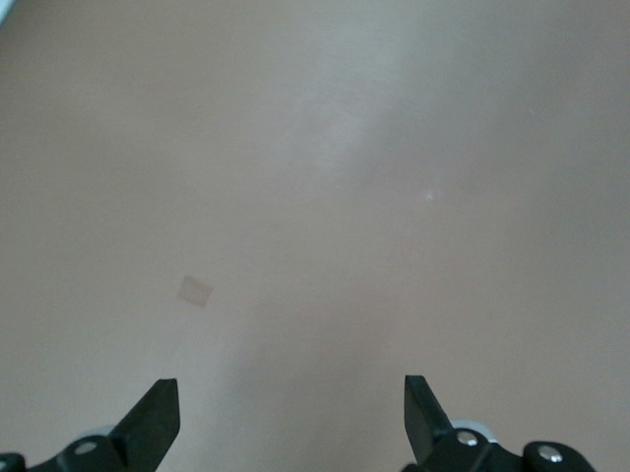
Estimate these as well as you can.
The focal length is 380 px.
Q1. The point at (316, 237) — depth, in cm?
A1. 37 cm

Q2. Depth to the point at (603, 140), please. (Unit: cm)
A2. 37 cm

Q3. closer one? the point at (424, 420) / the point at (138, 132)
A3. The point at (424, 420)

